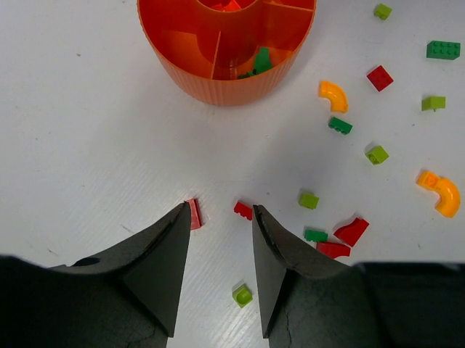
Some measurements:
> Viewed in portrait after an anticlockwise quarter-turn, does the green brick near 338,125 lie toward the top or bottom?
Top
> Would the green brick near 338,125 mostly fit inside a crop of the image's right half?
Yes
